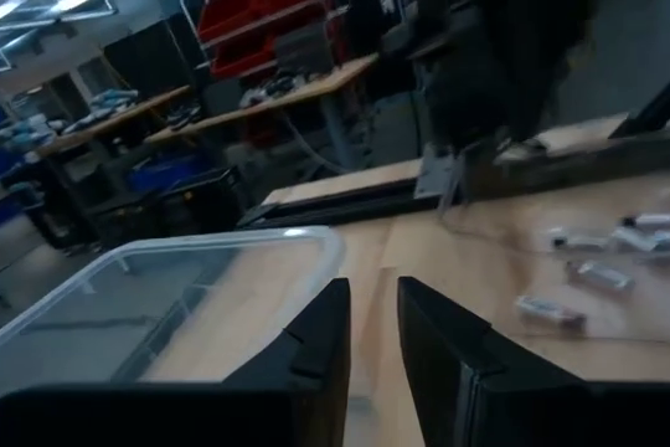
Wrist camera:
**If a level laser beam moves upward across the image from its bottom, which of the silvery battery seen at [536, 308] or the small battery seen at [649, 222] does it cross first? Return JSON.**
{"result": "the silvery battery"}

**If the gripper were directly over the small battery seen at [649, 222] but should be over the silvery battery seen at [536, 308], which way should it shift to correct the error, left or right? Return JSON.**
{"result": "left"}

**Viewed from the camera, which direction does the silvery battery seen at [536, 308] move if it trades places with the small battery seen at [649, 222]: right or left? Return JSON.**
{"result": "right"}

